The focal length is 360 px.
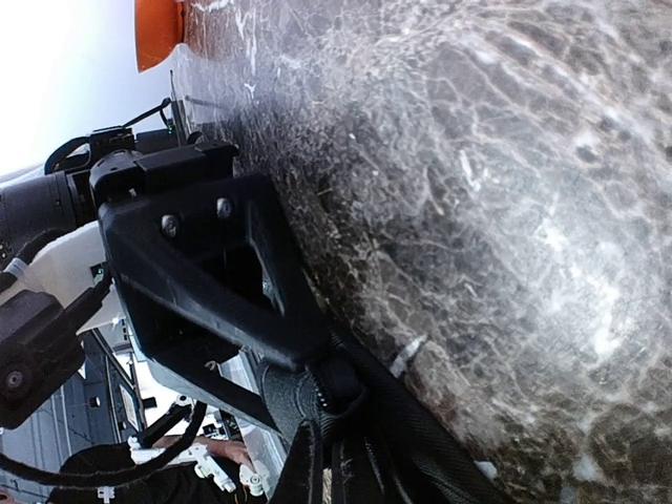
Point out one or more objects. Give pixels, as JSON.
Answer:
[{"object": "tie", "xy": [431, 457]}]

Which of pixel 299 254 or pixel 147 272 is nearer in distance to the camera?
pixel 147 272

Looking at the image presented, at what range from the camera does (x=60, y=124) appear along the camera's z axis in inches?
21.02

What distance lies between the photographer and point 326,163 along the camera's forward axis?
94 mm

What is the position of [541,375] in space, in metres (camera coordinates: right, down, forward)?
(0.032, 0.018, 0.045)

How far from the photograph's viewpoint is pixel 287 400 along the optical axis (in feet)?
0.320

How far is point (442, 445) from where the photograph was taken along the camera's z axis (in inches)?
2.58

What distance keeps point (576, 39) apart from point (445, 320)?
5.1 centimetres

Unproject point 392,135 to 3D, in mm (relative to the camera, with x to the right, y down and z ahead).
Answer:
(13, -23, 66)

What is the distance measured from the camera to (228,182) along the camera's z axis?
0.431 ft

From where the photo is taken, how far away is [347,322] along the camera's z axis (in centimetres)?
10.3

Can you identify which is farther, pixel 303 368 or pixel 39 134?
pixel 39 134

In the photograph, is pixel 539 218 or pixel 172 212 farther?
pixel 172 212

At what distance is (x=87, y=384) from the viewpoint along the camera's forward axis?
3.915 meters

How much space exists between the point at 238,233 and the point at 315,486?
9.4 centimetres

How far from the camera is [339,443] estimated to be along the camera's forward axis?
0.082m

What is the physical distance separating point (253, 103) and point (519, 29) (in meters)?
0.125

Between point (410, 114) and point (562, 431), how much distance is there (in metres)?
0.058
